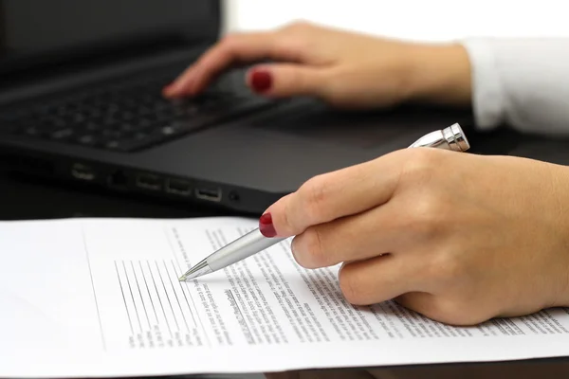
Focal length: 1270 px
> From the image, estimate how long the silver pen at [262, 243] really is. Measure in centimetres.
Roughly 13.0 centimetres.
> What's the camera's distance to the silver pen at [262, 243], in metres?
Looks like 0.516 metres.
